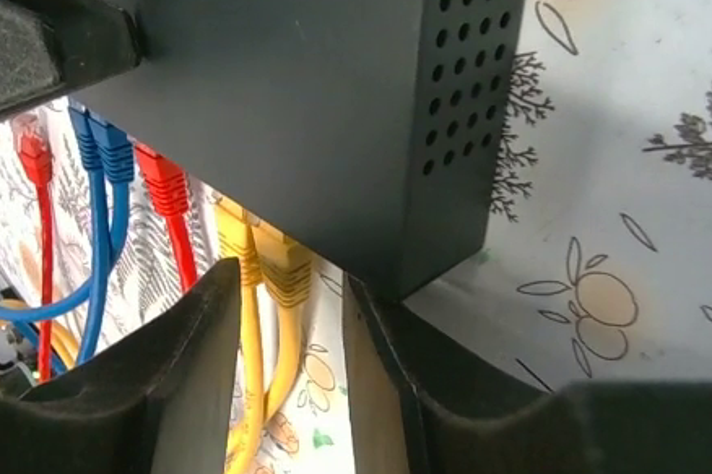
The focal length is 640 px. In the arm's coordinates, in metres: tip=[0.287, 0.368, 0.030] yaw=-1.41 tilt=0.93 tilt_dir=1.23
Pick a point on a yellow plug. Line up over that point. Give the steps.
Yellow plug: pixel (286, 260)
Spot straight below the gripper: (290, 272)
Offset right in the picture ~ -0.001 m
Offset up in the picture ~ 0.003 m
Picture right, in the arm's axes = (cos(yaw), sin(yaw)) = (cos(-1.41), sin(-1.41)) = (0.160, -0.987)
Picture up, in the arm's axes = (-sin(yaw), cos(yaw)) = (0.987, 0.160)
Move = offset right * picture right + offset up * picture up = -0.001 * (0.160, -0.987) + 0.003 * (0.987, 0.160) = (0.003, 0.001) m
Goal = tip + move = (0.287, 0.368) + (0.003, 0.001) = (0.290, 0.369) m
Distance to move = sqrt(0.003**2 + 0.001**2) = 0.003 m
Lined up before moving (within 0.02 m)? 0.003 < 0.02, so yes
